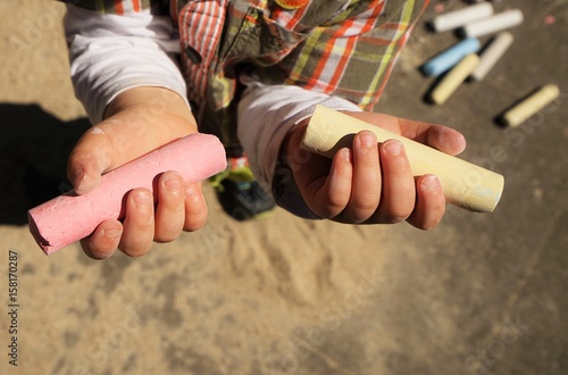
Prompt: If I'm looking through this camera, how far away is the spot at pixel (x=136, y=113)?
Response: 49.2 cm.

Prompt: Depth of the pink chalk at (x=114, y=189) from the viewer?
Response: 44.5 cm.

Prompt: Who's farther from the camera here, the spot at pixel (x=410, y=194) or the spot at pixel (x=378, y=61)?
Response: The spot at pixel (x=378, y=61).

